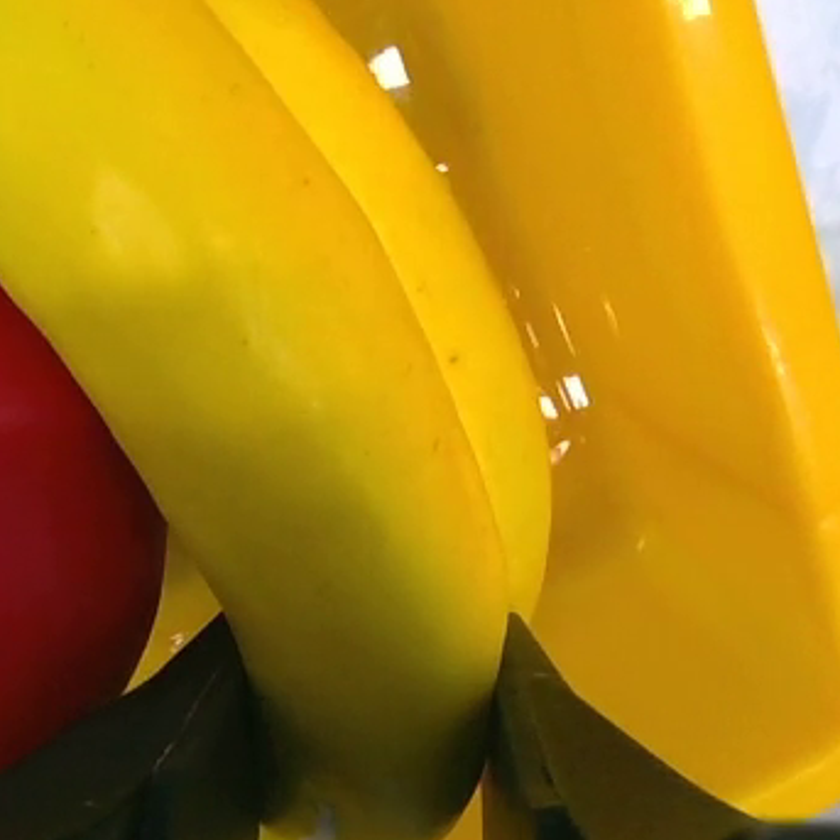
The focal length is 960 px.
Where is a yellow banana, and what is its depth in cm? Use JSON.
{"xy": [37, 64], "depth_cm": 7.7}
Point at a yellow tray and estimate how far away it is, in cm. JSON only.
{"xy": [625, 216], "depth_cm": 12.0}
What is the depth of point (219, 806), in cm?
10.5
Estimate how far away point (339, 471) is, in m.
0.09
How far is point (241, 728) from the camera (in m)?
0.12
